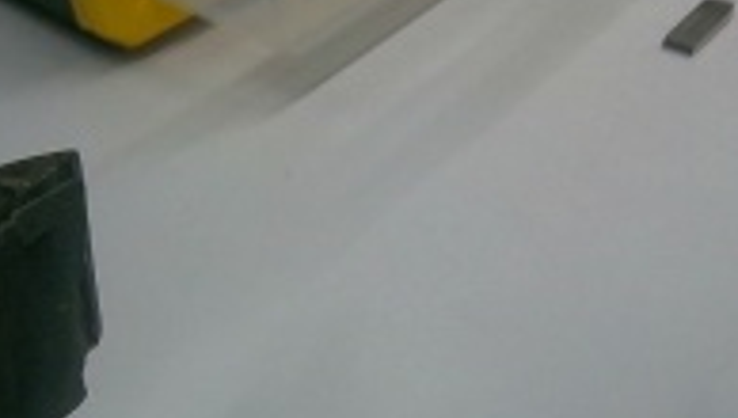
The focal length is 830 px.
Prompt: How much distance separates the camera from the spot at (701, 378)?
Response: 19.1 cm.

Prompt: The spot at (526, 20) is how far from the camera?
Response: 31.5 cm.

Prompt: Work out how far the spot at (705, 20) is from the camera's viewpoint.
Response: 29.7 cm.

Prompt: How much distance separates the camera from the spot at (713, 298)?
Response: 20.7 cm.

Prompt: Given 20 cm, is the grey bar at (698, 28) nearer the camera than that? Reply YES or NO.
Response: NO.

